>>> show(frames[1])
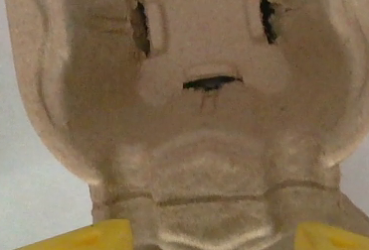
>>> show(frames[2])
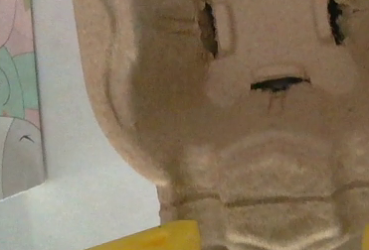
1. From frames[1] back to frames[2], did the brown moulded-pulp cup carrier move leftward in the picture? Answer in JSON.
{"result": "no"}
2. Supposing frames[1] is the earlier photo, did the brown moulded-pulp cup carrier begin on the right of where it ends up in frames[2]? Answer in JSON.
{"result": "no"}
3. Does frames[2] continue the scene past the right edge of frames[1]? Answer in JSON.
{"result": "no"}
